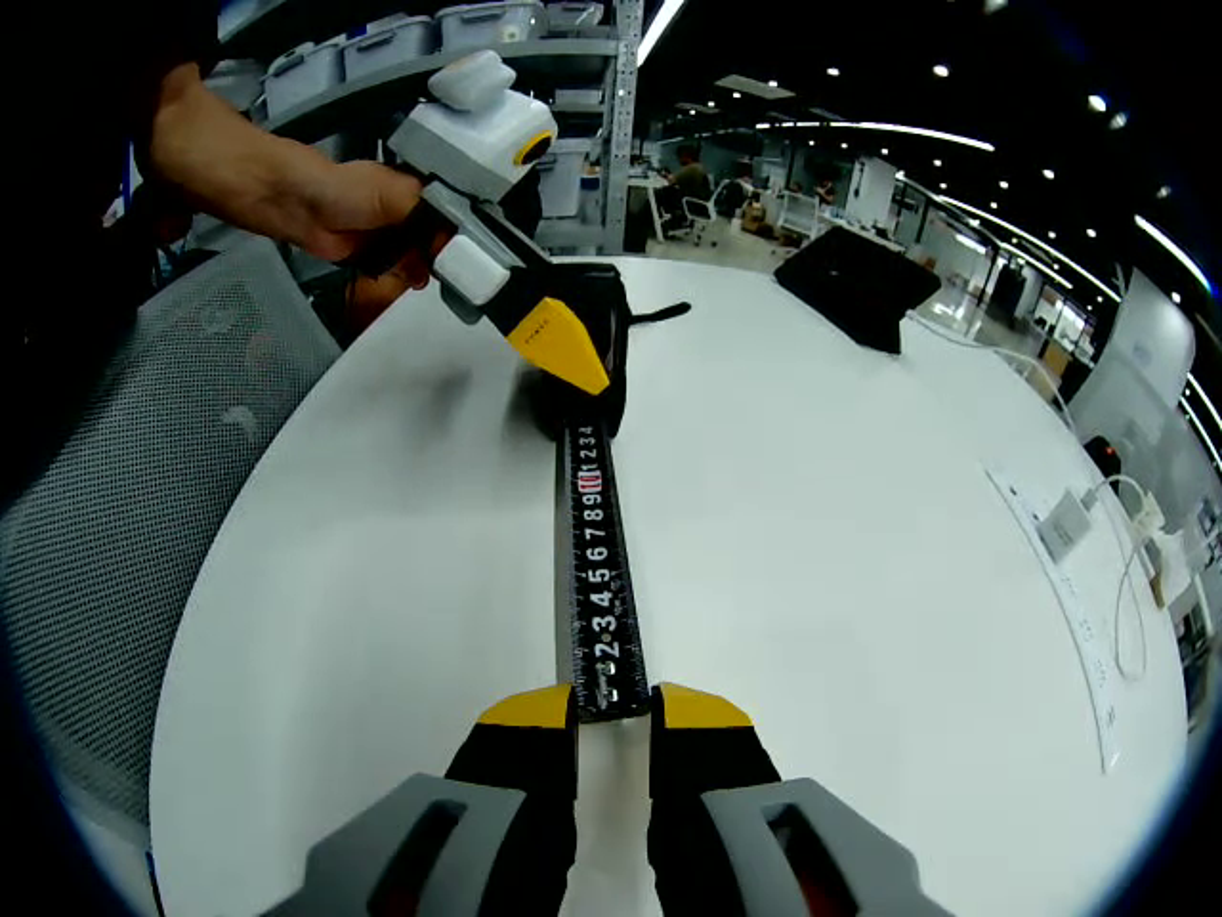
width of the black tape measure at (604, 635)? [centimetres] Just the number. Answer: 2.3
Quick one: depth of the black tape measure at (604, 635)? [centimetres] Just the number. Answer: 12.3
